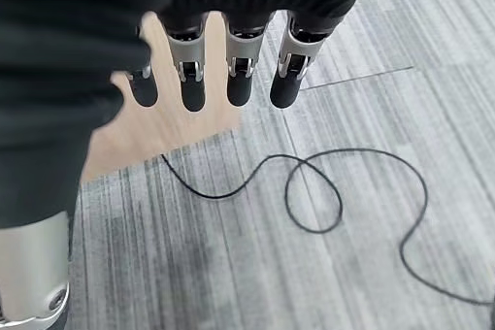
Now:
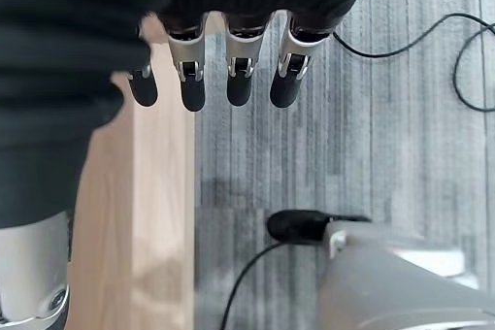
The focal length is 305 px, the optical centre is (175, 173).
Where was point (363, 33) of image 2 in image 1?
[205, 176]
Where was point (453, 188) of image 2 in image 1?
[319, 314]
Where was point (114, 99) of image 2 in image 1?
on the gripper
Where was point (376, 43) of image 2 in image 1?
[217, 184]
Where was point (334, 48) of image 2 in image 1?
[182, 191]
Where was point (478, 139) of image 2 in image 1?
[324, 260]
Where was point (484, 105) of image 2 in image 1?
[320, 227]
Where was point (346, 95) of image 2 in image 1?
[202, 233]
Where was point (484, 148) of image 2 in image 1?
[332, 269]
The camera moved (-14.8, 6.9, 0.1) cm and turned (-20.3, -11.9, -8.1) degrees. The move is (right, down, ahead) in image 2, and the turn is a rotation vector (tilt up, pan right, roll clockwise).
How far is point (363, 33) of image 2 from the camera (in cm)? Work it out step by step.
In image 1: (205, 176)
Lens distortion: small
With the camera's turn undone = (205, 176) rotated by (20.3, 11.9, 8.1) degrees = (283, 71)
Disparity in x = 283 - 363 = -80 px
Pixels from centre = 283 - 175 = 108 px
Depth = (focal length * move right - pixels from centre * move ahead) / disparity = (305 * (-14.8) - 108 * 0.1) / (-80) = (-4514 - 10.8) / (-80) = -4524.8 / (-80) = 56.6 cm
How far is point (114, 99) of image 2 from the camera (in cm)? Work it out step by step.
In image 1: it moves with the camera, so can't triangulate
Depth by eye ≈ 6.1 cm
